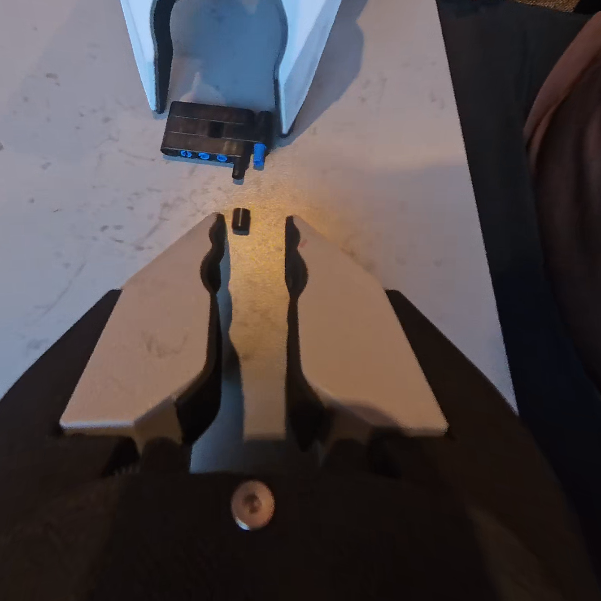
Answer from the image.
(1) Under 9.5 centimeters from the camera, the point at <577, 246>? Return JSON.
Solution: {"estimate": false}
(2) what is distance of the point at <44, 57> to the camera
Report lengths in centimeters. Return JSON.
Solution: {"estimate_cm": 14.8}
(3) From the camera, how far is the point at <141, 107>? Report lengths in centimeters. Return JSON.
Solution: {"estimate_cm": 15.1}
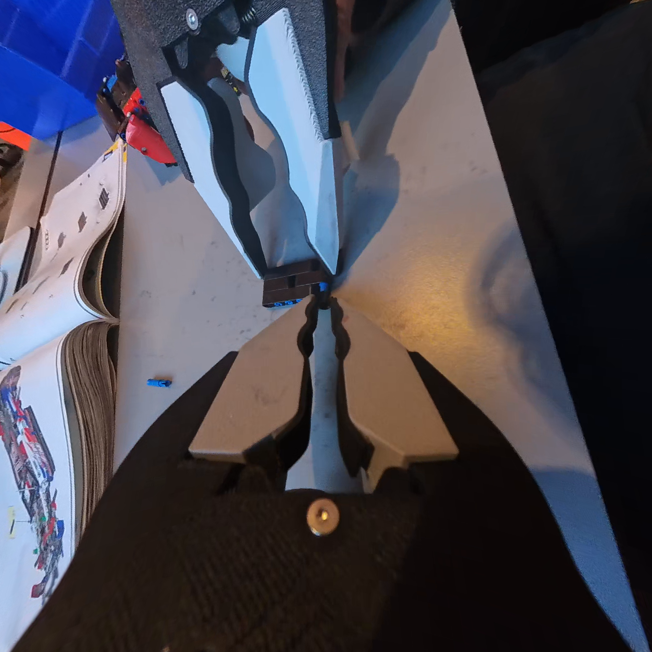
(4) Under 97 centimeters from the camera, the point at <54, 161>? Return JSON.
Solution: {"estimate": true}
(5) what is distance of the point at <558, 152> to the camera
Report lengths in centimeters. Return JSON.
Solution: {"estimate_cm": 19.0}
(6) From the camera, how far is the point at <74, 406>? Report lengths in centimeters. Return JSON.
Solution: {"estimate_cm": 21.3}
